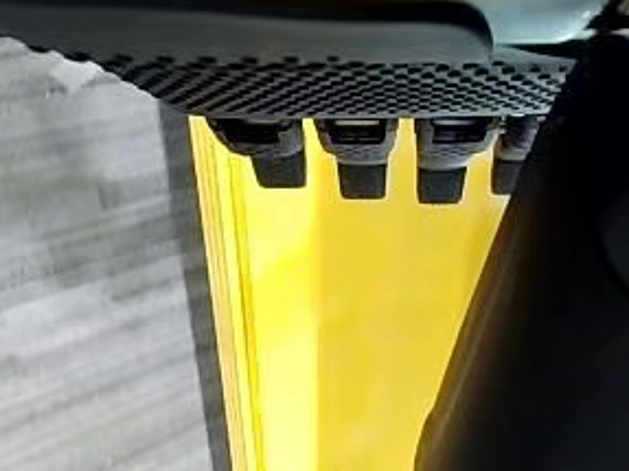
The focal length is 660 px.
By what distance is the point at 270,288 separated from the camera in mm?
596

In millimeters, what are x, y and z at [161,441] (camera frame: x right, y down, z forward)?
(-189, 259, 872)

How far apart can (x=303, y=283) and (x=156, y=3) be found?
0.561 metres

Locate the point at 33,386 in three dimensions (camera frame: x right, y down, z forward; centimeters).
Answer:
(-29.1, 16.0, 75.3)

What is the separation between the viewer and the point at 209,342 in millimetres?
840

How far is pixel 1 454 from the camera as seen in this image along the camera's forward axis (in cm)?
76.9

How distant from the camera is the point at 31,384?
750 mm

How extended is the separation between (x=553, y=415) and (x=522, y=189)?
0.020m

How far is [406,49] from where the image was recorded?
0.209 ft

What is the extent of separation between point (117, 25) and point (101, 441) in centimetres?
84.0

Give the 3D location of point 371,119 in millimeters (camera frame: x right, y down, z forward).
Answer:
(10, -20, 114)

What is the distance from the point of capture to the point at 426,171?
0.167 meters

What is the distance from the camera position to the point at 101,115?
0.658m

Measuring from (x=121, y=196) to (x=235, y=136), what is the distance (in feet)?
1.913

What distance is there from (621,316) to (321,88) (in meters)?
0.050

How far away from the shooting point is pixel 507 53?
6.3 cm

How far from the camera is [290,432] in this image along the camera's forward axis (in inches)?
27.96

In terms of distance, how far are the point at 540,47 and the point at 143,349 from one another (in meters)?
0.784
